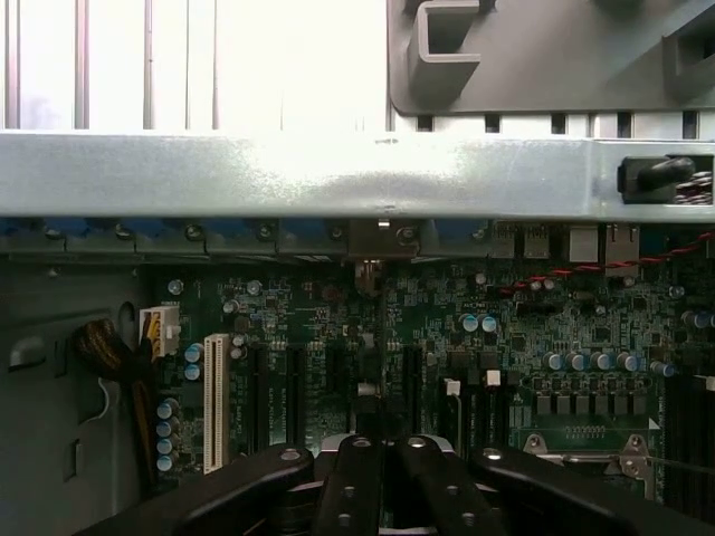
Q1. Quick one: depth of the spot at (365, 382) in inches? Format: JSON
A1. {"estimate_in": 9.1}

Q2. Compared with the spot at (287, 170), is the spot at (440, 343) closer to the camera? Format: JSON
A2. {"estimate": false}

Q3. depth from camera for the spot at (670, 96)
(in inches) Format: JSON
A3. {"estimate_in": 10.0}

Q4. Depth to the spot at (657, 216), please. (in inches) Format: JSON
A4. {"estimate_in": 3.5}

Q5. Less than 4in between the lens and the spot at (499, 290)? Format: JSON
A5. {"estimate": false}

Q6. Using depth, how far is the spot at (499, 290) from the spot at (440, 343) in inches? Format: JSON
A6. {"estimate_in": 1.6}

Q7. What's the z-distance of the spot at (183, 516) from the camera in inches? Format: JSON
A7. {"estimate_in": 3.0}

